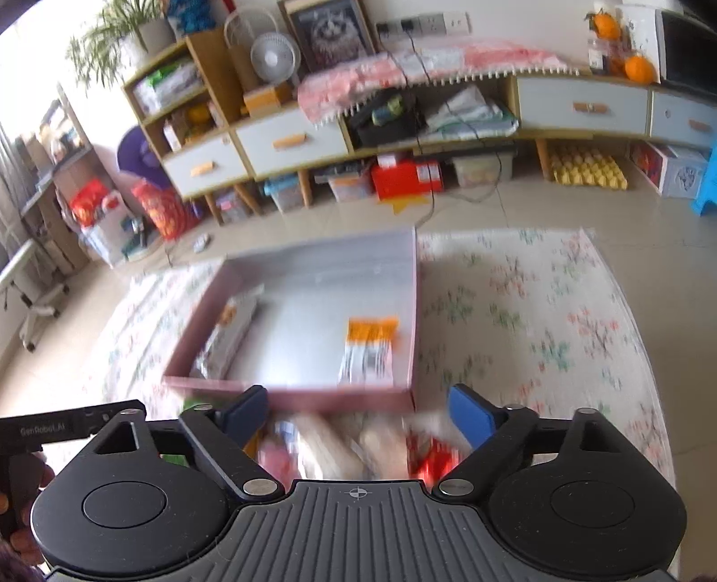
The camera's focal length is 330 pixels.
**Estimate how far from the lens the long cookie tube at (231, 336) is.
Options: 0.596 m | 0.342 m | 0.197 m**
0.342 m

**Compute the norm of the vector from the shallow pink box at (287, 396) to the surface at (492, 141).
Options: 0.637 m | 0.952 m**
0.952 m

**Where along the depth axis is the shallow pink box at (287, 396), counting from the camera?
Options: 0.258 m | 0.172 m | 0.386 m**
0.258 m

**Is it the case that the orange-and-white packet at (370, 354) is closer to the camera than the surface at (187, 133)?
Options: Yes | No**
Yes

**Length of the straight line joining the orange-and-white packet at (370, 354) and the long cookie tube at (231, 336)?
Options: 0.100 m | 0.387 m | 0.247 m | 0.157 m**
0.157 m

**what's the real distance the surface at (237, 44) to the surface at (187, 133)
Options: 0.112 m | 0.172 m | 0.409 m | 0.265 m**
0.409 m

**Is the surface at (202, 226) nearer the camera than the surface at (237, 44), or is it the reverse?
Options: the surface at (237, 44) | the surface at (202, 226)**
the surface at (237, 44)

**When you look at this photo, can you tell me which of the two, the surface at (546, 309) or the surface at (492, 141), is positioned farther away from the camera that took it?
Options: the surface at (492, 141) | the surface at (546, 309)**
the surface at (492, 141)

